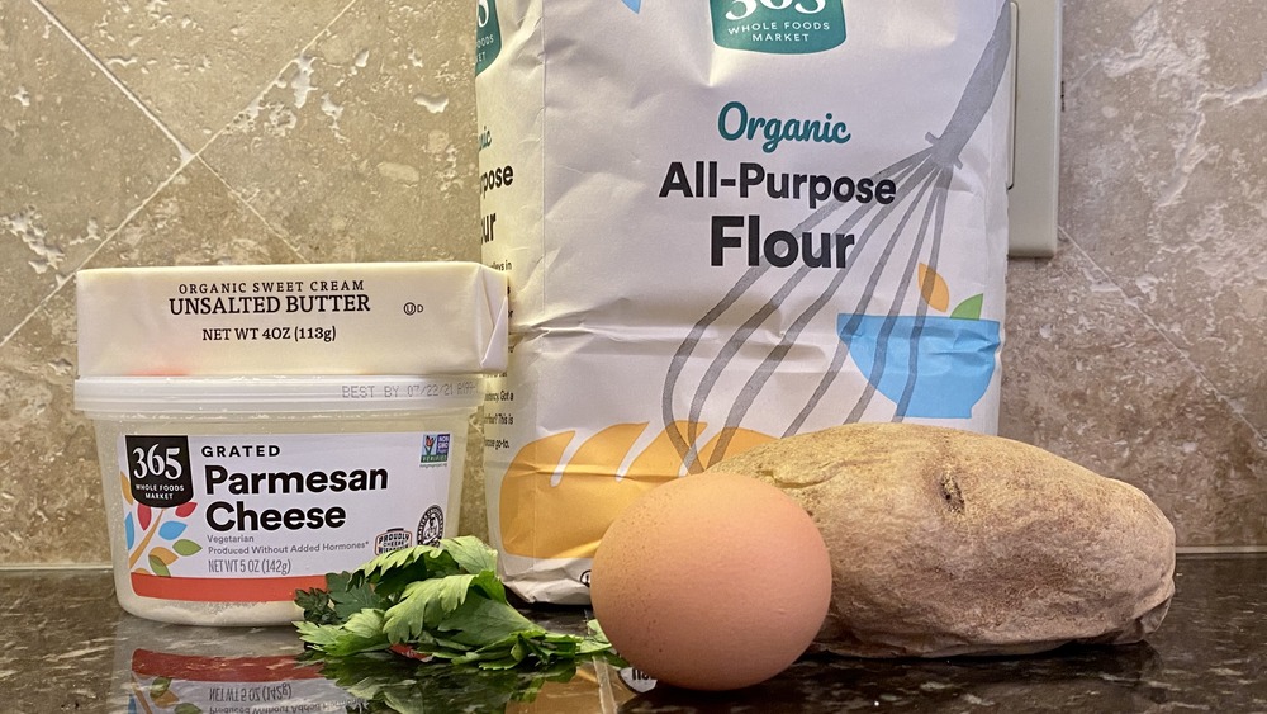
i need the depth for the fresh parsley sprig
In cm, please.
41.2 cm
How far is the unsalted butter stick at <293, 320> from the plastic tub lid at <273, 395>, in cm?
2.3 cm
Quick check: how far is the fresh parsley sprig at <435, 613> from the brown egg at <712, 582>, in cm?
8.0 cm
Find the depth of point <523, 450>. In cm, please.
49.8 cm
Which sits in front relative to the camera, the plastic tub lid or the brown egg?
the brown egg
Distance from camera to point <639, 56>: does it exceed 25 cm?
yep
